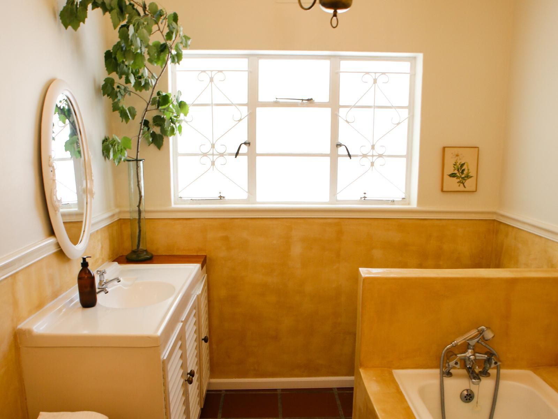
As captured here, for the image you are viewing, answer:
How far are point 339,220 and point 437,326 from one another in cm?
93

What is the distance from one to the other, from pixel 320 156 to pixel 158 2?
139 centimetres

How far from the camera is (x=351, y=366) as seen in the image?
2791mm

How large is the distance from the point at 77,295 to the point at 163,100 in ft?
3.82

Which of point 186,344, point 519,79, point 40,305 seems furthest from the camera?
point 519,79

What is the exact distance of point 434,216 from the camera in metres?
2.66

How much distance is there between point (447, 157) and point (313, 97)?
962 millimetres

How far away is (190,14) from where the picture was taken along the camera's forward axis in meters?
2.45

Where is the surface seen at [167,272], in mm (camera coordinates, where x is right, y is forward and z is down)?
(-617, 2215, 348)

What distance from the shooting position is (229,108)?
266cm

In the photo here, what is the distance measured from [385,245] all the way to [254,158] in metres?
1.05

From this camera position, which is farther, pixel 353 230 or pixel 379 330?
pixel 353 230

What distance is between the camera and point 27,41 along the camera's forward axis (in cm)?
156

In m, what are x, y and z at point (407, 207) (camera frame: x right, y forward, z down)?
(0.85, 2.65, -0.02)

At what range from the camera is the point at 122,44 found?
2.04 meters

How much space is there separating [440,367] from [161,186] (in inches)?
74.7

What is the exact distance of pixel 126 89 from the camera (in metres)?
2.32

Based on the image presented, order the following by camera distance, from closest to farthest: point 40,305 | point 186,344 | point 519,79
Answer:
point 40,305 < point 186,344 < point 519,79

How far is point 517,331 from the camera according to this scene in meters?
1.97

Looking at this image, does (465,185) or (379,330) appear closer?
(379,330)

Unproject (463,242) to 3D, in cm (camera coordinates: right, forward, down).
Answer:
(124, 269, 22)

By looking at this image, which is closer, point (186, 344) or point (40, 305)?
point (40, 305)

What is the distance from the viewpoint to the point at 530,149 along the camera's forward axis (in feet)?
7.65
